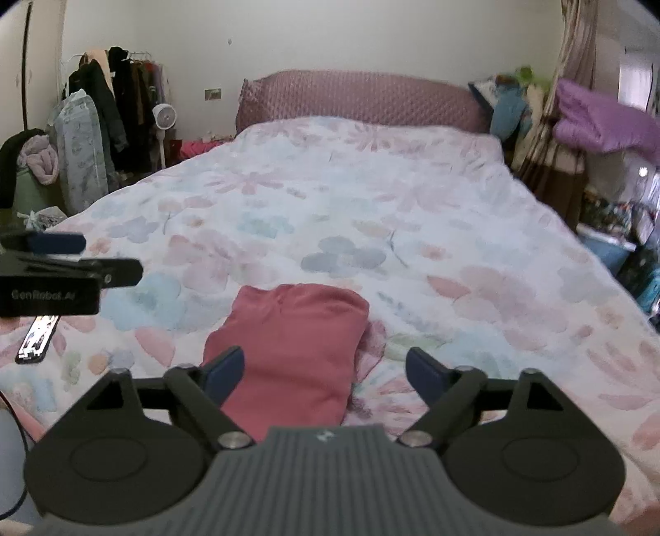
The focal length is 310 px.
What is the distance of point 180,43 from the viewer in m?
1.955

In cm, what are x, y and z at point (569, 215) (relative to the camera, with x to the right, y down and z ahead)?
(141.5, -36.1, 135.5)

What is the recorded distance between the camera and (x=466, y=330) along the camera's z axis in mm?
456

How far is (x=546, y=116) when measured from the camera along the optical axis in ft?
4.330

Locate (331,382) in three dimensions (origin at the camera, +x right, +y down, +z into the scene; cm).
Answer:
(0.6, 11.8, 33.6)

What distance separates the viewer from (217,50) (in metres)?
1.997

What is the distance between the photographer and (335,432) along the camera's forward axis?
0.193 feet

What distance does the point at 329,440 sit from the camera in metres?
0.056

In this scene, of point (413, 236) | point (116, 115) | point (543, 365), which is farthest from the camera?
point (116, 115)

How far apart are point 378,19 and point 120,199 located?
84.48 inches

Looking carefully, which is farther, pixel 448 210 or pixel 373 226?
pixel 448 210

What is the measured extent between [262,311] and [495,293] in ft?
1.419

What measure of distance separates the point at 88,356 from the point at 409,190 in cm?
103.6

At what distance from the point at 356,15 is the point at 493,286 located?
2.312 meters

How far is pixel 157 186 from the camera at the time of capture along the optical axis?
1029 mm

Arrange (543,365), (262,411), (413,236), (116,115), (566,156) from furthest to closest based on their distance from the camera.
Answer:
(116,115) → (566,156) → (413,236) → (543,365) → (262,411)

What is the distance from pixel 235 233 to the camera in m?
0.713

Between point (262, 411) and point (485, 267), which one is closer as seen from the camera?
point (262, 411)

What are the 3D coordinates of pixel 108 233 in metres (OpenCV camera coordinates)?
(-0.579, -0.117, 0.666)

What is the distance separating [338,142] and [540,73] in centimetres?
180.5

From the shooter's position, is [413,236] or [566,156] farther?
[566,156]

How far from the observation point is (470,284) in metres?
0.563

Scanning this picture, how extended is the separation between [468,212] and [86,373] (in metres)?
1.022
